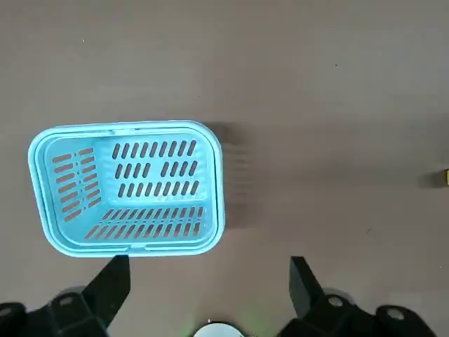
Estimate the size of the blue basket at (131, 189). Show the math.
Actual size: about 32.1 cm
Opposite edges: (35, 193), (222, 186)
Size in the image = sqrt((222 - 35)^2 + (193 - 186)^2) = 187 px
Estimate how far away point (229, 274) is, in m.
0.70
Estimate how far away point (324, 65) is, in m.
0.57
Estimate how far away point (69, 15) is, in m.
0.56
